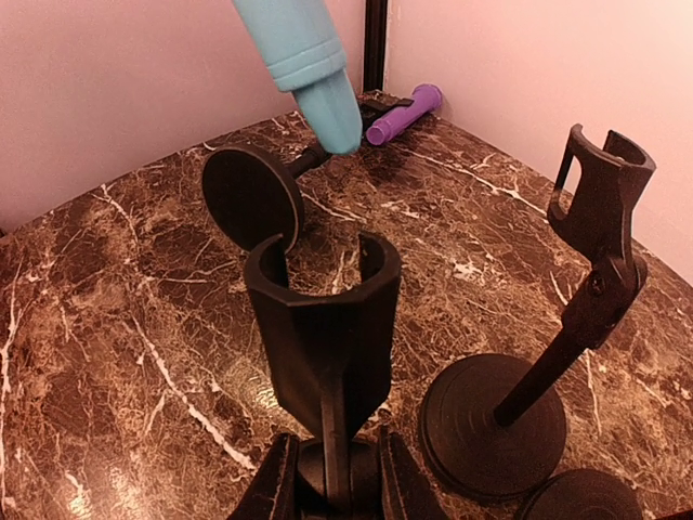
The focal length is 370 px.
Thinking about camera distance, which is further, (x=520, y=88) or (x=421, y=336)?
(x=520, y=88)

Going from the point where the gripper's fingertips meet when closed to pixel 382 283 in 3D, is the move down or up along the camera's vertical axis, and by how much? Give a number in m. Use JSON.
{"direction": "up", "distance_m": 0.047}

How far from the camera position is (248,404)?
0.807 ft

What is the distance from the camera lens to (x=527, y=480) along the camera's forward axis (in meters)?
0.19

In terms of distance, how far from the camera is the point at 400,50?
0.60 meters

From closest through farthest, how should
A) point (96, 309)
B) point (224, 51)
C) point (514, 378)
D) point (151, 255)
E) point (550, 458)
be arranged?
1. point (550, 458)
2. point (514, 378)
3. point (96, 309)
4. point (151, 255)
5. point (224, 51)

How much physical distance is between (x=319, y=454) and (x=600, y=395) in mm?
282

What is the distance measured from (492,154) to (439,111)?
0.16 metres

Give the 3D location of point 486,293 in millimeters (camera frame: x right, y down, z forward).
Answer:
(136, 29, 317)

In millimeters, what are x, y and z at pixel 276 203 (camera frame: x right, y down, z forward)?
(-48, -46, 293)

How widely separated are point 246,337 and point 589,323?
240 mm

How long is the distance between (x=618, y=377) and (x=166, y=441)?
369 millimetres

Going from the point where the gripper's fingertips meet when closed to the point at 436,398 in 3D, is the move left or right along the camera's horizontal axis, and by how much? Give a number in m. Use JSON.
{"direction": "right", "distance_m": 0.068}

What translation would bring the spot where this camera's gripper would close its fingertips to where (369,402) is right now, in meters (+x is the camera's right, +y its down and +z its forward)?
(0.009, -0.014, 0.001)

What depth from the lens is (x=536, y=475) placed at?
0.19 metres

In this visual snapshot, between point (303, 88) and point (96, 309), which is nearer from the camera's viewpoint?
point (303, 88)

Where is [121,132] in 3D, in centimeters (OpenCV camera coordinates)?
(-31.5, -18.8, 46.0)

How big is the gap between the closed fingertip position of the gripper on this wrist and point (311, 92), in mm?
124

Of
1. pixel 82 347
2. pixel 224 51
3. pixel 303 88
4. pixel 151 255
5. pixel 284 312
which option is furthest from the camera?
pixel 224 51

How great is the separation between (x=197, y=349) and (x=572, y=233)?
10.47 inches

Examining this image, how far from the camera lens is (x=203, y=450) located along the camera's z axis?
0.722 ft

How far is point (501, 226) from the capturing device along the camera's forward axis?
38.1 cm

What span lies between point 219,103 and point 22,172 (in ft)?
1.07

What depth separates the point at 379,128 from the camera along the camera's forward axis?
428 mm

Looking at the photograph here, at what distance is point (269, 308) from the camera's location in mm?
82

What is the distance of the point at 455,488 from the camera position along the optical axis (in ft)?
0.65

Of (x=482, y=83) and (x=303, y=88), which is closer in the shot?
(x=303, y=88)
